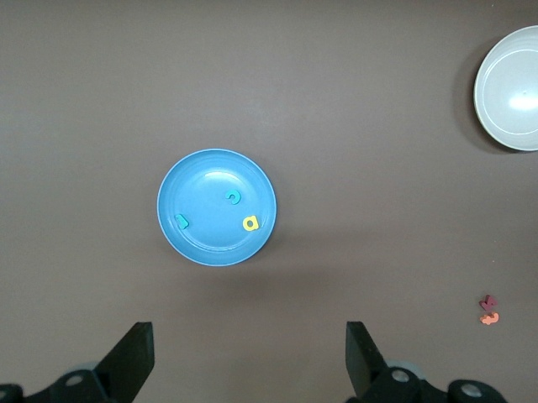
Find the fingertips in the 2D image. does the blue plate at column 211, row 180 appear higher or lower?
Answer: In the 2D image, the blue plate at column 211, row 180 appears higher than the fingertips.
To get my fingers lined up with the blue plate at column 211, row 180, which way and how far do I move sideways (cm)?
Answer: 9.3 centimeters to the left or so.
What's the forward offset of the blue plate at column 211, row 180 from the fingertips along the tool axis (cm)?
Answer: 39.9 centimeters ahead.
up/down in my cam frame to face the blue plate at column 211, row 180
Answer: Up, as the camera sees it.
